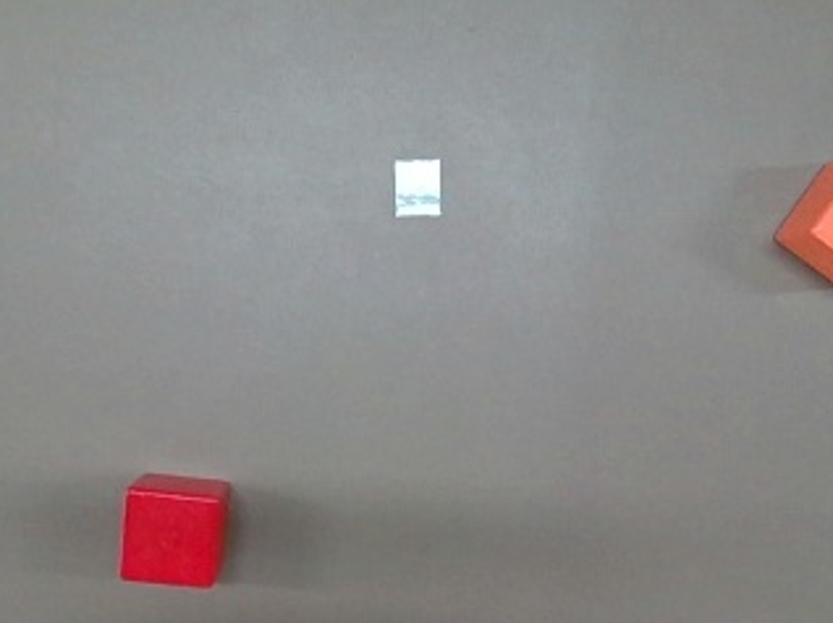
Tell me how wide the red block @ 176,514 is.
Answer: 5.1cm.
